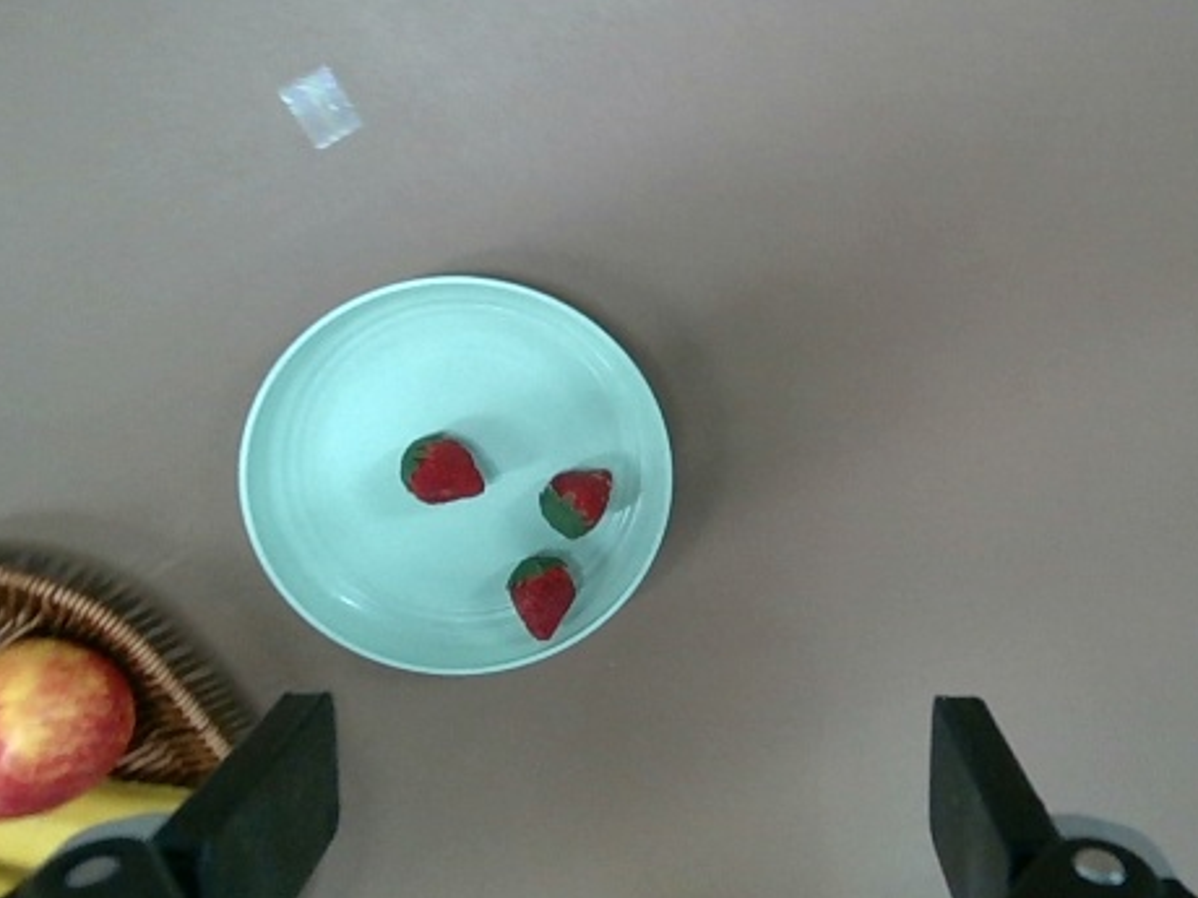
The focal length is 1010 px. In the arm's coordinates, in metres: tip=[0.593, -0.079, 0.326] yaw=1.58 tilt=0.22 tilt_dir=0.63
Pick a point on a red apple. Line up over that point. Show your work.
Red apple: at (27, 724)
Going straight down, the gripper lands at: (588, 288)
Offset right in the image ≈ -0.243 m
Offset up in the image ≈ -0.157 m
Image right, in the arm's axes = (cos(yaw), sin(yaw)) = (cos(1.58), sin(1.58)) = (-0.009, 1.000)
Image up, in the arm's axes = (-sin(yaw), cos(yaw)) = (-1.000, -0.009)
Move = offset right * image right + offset up * image up = -0.243 * (-0.009, 1.000) + (-0.157) * (-1.000, -0.009) = (0.159, -0.242) m
New position = tip + move = (0.593, -0.079) + (0.159, -0.242) = (0.752, -0.321) m
Distance to move = sqrt(0.159^2 + (-0.242)^2) = 0.290 m
Lined up before the move (within 0.02 m)? 0.290 >= 0.02, so no
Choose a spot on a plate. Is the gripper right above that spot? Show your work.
Plate: at (329, 485)
Going straight down, the gripper lands at: (588, 288)
Offset right in the image ≈ -0.129 m
Offset up in the image ≈ -0.088 m
Image right, in the arm's axes = (cos(yaw), sin(yaw)) = (cos(1.58), sin(1.58)) = (-0.009, 1.000)
Image up, in the arm's axes = (-sin(yaw), cos(yaw)) = (-1.000, -0.009)
Move = offset right * image right + offset up * image up = -0.129 * (-0.009, 1.000) + (-0.088) * (-1.000, -0.009) = (0.089, -0.128) m
New position = tip + move = (0.593, -0.079) + (0.089, -0.128) = (0.682, -0.207) m
Distance to move = sqrt(0.089^2 + (-0.128)^2) = 0.156 m
Lined up (within 0.02 m)? 0.156 >= 0.02, so no
